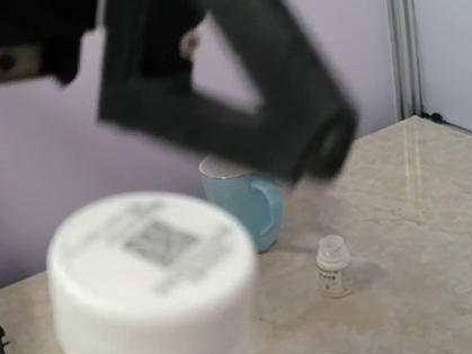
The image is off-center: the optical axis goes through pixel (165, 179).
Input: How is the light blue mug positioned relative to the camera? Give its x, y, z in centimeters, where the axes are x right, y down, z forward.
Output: (7.6, 1.1, 61.0)
